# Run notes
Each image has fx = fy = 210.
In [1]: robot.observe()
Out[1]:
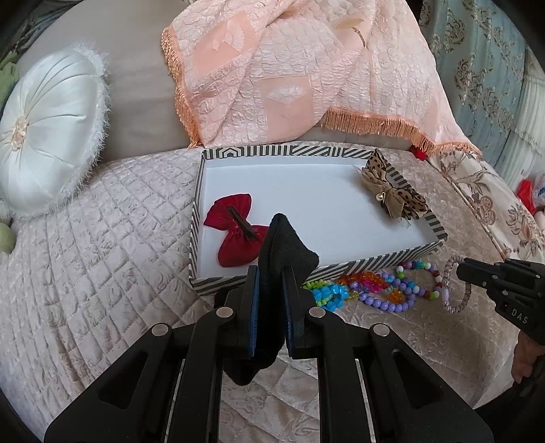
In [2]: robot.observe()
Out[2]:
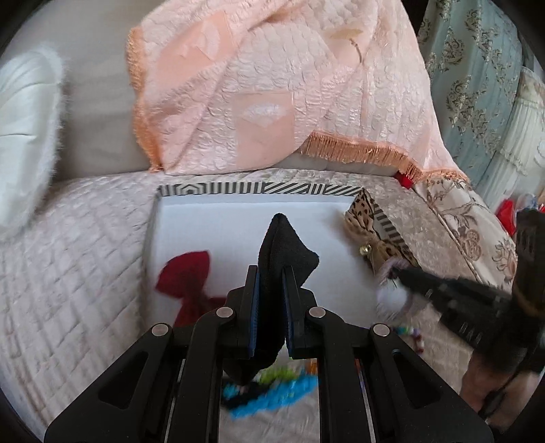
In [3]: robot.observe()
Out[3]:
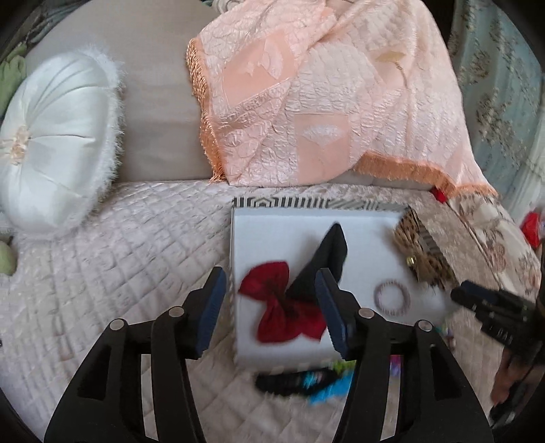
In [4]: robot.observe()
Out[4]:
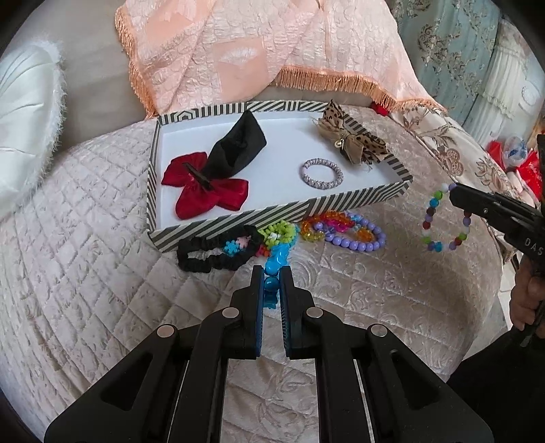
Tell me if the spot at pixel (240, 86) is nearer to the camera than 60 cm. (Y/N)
Y

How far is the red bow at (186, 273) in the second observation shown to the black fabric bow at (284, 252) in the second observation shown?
11.4 cm

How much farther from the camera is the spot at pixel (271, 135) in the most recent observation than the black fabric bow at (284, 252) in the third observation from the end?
18.4 cm

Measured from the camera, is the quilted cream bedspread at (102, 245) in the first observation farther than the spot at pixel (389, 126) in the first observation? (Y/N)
N

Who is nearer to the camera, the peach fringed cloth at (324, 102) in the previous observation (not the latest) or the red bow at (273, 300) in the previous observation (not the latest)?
The red bow

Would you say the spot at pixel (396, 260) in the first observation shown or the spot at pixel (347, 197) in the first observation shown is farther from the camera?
The spot at pixel (347, 197) in the first observation shown

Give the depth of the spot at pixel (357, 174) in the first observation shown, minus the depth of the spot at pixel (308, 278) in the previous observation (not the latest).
15.0 cm

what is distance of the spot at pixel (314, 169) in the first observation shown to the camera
34.7 cm

